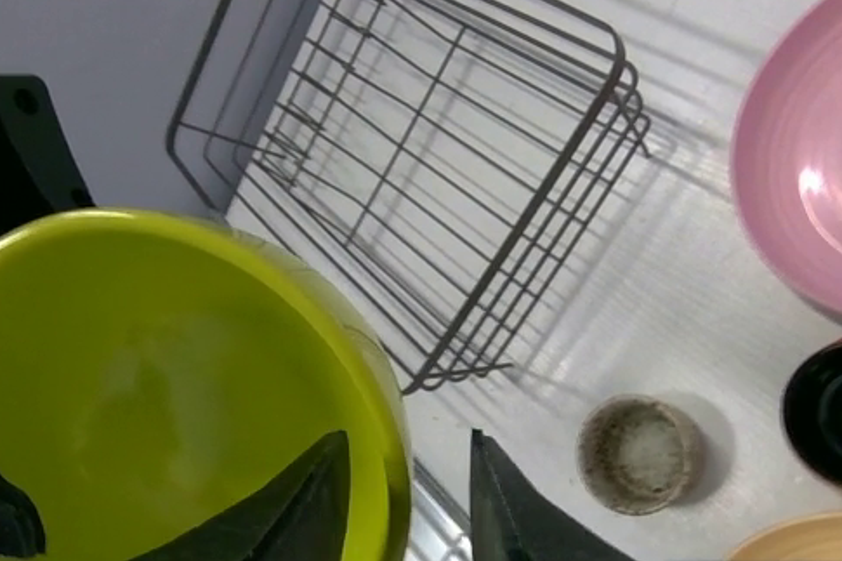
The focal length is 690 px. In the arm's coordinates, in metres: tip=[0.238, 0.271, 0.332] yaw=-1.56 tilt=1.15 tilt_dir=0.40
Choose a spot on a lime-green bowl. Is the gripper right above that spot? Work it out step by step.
Lime-green bowl: at (138, 365)
Where the gripper would land: (789, 449)
Gap right in the picture ≈ -0.070 m
Gap up in the picture ≈ 0.021 m
Picture right, in the arm's axes = (cos(yaw), sin(yaw)) = (cos(-1.56), sin(-1.56)) = (0.011, -1.000)
Picture up, in the arm's axes = (-sin(yaw), cos(yaw)) = (1.000, 0.011)
Move = gap right × picture right + gap up × picture up = -0.070 × (0.011, -1.000) + 0.021 × (1.000, 0.011) = (0.020, 0.070) m
New position = tip + move = (0.238, 0.271) + (0.020, 0.070) = (0.258, 0.341) m
Length of the move = √(0.020² + 0.070²) = 0.073 m
Lined up (within 0.02 m)? 0.073 ≥ 0.02, so no
